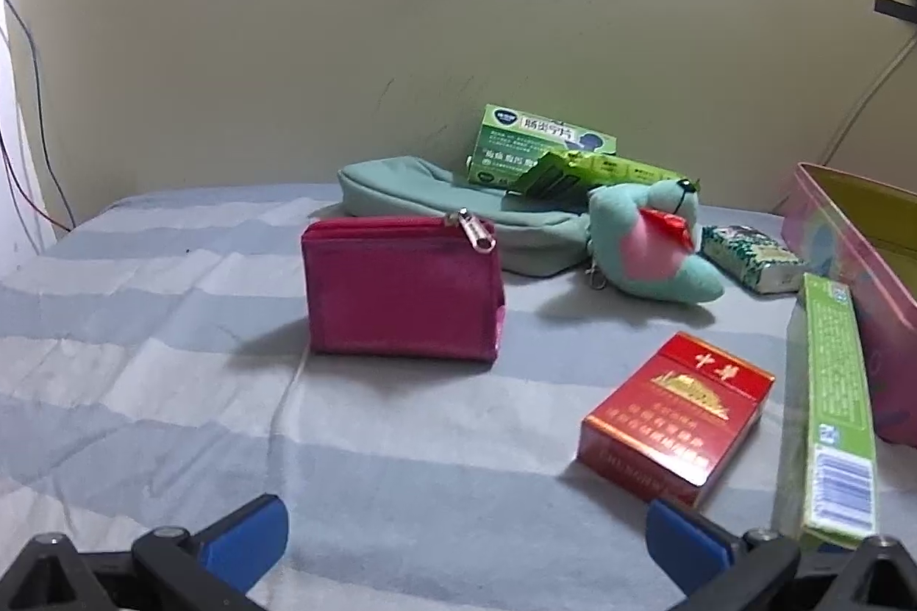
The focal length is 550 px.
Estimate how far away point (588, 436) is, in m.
0.206
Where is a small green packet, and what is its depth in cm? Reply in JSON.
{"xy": [754, 256], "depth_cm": 32.2}
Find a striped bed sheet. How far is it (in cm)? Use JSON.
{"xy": [109, 340], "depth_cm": 28.5}
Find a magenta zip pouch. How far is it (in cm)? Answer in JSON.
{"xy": [400, 286], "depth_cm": 24.7}
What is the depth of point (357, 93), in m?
0.440
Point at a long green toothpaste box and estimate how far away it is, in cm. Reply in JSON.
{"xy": [830, 414], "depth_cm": 17.9}
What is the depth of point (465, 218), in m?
0.234
